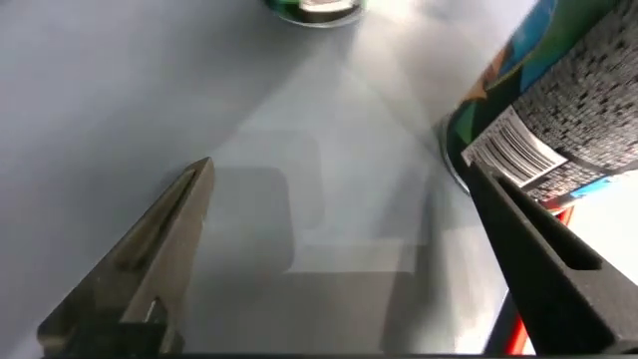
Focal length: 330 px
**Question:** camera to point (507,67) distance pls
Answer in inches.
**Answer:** 4.3

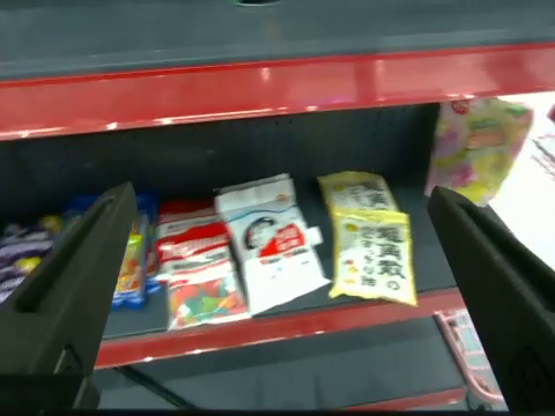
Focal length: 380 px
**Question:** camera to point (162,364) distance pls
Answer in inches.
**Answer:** 34.7

